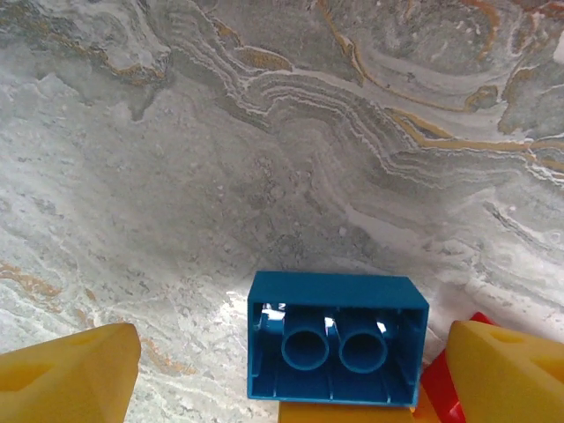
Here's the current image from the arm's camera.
If you push the red lego at x=435, y=378 sideways from its right side, as seen from the camera, does it move away from the gripper or toward the gripper? Answer: toward the gripper
To move the red lego at x=435, y=378 toward the frame edge it is already nearest, should the wrist yaw left or right? Answer: left
